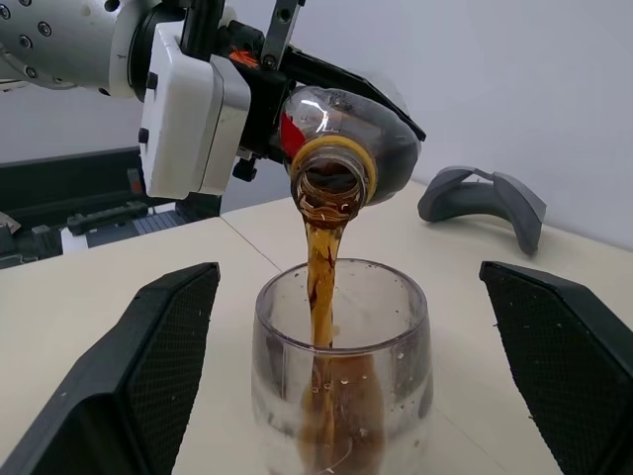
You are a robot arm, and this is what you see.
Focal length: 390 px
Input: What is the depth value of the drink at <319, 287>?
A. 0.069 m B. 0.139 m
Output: B. 0.139 m
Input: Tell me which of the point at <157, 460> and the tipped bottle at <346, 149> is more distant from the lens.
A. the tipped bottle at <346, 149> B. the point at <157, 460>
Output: A. the tipped bottle at <346, 149>
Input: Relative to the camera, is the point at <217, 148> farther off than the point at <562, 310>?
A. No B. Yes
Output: B. Yes
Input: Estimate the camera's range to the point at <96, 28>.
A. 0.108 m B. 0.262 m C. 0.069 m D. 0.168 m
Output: D. 0.168 m
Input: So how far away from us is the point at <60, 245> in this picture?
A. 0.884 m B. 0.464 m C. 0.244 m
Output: A. 0.884 m
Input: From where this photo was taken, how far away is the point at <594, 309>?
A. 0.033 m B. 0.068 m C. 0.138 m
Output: B. 0.068 m
